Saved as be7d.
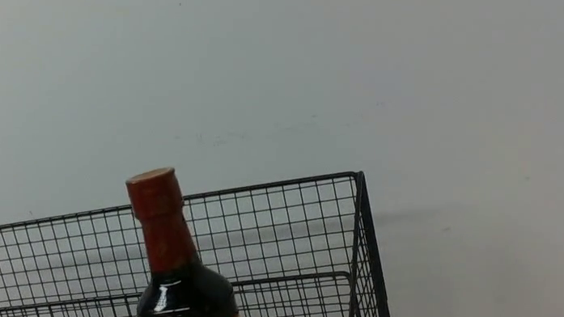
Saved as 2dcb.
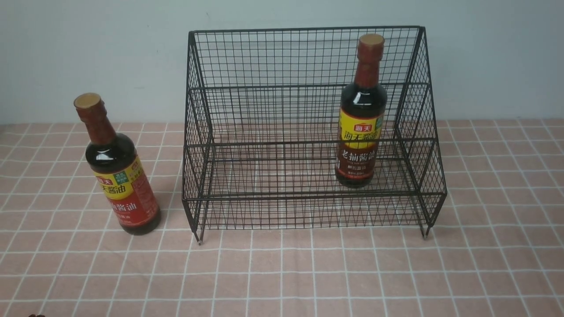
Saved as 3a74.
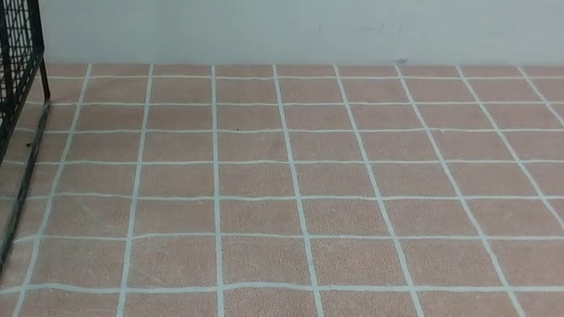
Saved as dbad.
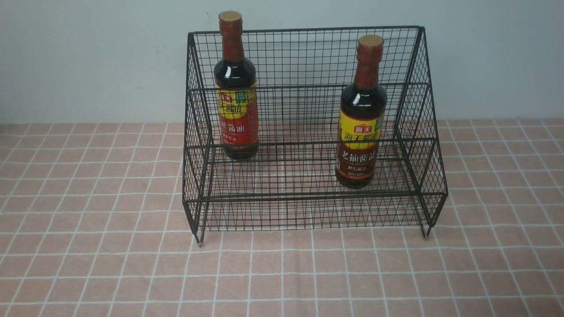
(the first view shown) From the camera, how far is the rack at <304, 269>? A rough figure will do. 65 cm
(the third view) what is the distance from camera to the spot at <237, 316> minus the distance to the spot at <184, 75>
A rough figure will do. -22 cm
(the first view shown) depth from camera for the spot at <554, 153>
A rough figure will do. 58 cm
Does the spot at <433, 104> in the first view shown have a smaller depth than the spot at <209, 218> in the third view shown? No
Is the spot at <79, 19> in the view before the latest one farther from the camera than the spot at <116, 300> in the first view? No
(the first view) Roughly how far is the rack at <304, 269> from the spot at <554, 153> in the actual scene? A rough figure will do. 22 cm
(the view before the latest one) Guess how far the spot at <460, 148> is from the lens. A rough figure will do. 50 cm
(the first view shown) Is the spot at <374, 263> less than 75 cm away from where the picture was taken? Yes
